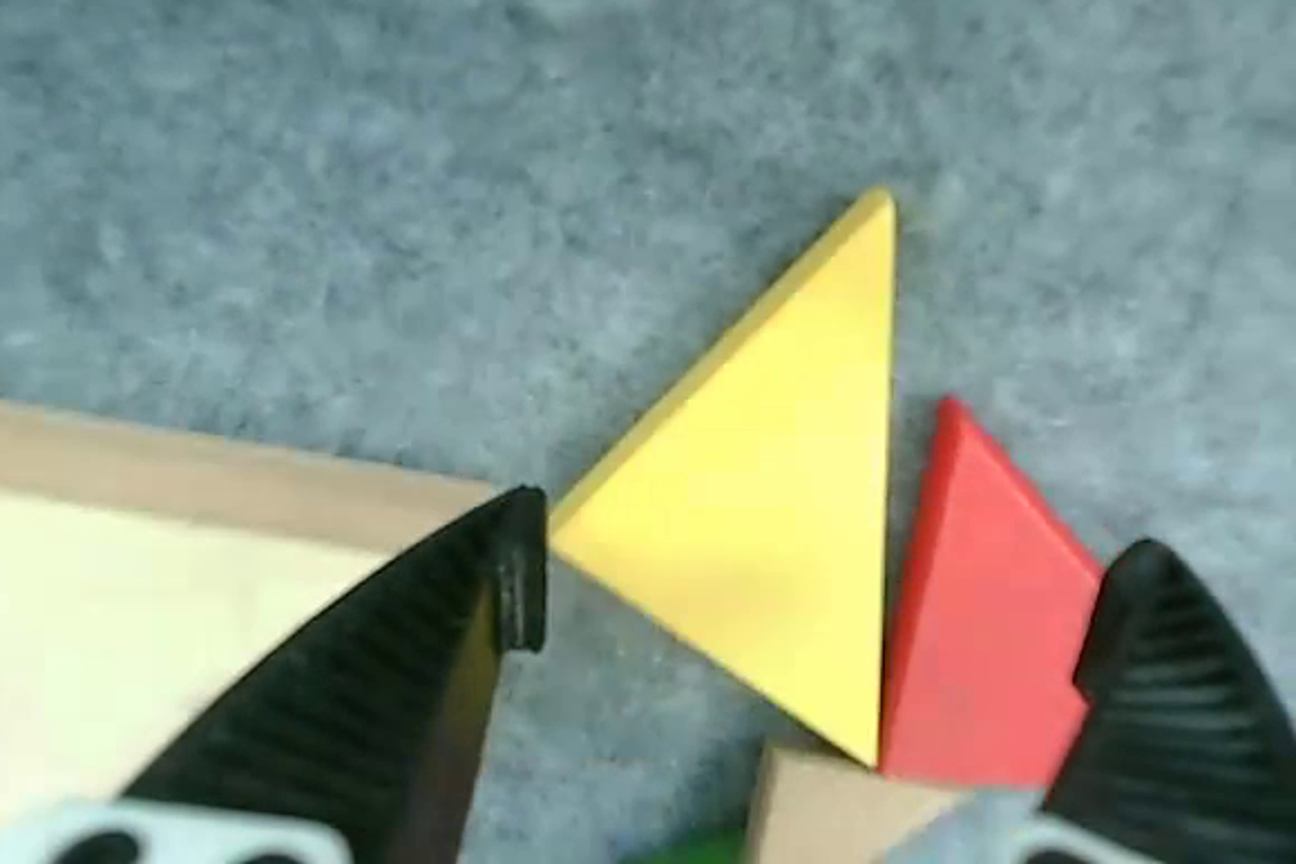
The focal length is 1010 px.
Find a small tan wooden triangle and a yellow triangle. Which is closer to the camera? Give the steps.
Small tan wooden triangle: pixel (827, 809), depth ≈ 16.8 cm
Yellow triangle: pixel (731, 516), depth ≈ 14.6 cm
Comparison: 14.6 < 16.8
Answer: yellow triangle
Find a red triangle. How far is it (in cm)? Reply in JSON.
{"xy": [999, 583], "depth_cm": 15.0}
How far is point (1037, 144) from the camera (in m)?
0.130
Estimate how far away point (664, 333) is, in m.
0.142
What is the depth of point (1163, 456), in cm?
14.9
